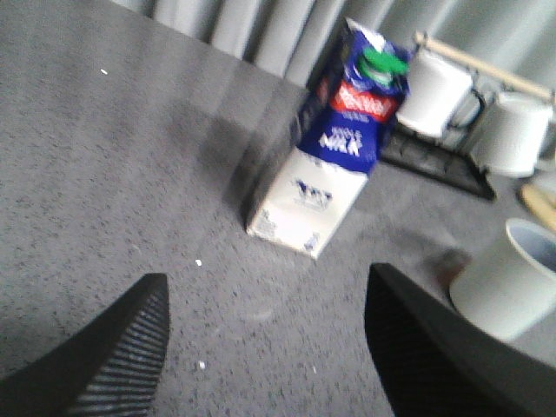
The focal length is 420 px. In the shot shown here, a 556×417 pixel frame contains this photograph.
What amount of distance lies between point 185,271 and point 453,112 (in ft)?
1.469

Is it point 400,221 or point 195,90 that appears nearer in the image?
point 400,221

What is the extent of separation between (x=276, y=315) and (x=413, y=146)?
1.585 feet

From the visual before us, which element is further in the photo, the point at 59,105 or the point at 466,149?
the point at 466,149

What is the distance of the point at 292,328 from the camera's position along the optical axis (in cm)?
34.1

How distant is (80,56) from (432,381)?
0.571 meters

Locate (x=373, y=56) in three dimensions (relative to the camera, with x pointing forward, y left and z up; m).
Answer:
(0.320, -0.071, 0.099)

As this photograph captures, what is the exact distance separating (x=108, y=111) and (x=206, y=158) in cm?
11.8

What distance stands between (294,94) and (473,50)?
311 mm

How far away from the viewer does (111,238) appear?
0.339 meters

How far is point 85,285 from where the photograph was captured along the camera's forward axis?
0.300 metres

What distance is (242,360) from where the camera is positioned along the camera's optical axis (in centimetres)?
30.2

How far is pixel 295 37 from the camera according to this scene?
0.731 meters

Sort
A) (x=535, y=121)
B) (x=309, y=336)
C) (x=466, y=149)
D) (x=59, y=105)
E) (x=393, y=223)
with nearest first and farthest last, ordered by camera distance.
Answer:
(x=309, y=336), (x=59, y=105), (x=393, y=223), (x=535, y=121), (x=466, y=149)

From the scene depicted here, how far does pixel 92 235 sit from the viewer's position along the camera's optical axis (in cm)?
33.4

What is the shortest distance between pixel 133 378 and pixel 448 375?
2.36 inches

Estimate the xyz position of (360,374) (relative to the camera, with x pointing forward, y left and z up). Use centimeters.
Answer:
(33.3, -6.4, -14.4)

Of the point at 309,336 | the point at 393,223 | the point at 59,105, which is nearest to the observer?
the point at 309,336

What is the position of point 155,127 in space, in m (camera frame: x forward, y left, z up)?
(0.482, 0.138, 0.070)

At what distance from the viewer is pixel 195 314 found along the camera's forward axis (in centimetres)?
31.5

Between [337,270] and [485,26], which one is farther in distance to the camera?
[485,26]

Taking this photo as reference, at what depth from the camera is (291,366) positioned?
31.5 centimetres

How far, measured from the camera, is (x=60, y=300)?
0.285 m
